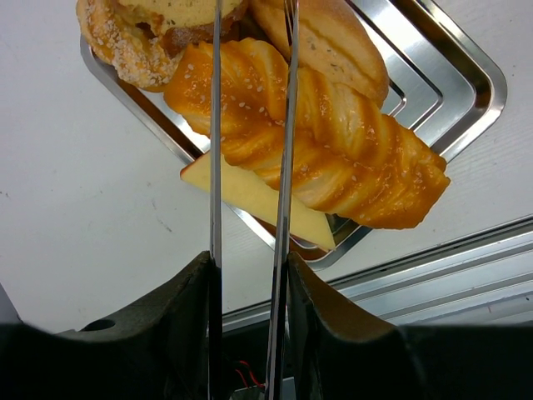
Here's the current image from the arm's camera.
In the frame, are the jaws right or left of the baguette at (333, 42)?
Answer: left
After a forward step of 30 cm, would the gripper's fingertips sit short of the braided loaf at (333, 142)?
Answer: no
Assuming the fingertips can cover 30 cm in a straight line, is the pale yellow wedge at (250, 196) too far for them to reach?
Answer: no
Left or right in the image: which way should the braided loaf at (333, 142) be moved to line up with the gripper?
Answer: left
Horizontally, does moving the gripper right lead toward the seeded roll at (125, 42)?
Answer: no
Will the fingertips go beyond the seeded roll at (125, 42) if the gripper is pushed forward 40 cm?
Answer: yes
